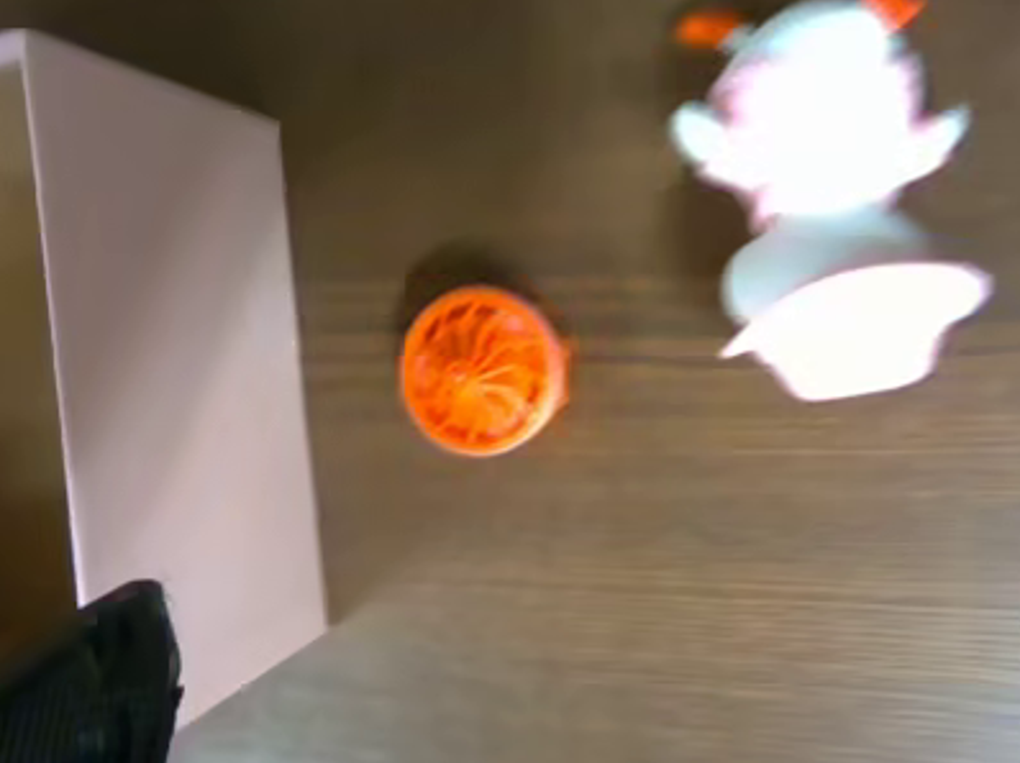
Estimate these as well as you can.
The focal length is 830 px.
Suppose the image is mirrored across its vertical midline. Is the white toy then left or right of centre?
Left.

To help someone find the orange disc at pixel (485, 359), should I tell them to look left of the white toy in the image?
Yes.

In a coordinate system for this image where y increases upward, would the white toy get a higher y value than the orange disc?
Yes.

